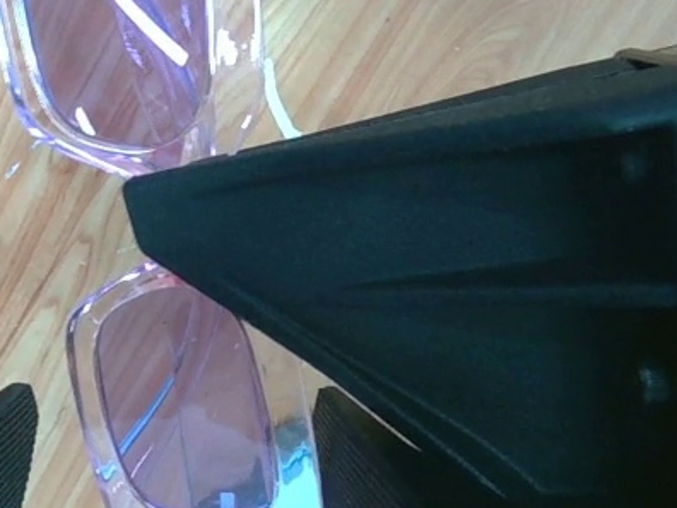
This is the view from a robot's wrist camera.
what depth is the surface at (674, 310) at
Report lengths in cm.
10 centimeters.
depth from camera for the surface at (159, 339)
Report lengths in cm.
13 centimeters.
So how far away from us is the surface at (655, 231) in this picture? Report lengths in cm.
9 centimeters.
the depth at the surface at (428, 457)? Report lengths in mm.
108 millimeters.
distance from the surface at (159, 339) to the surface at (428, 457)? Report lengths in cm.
5 centimeters.
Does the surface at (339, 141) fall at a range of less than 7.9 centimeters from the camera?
No.
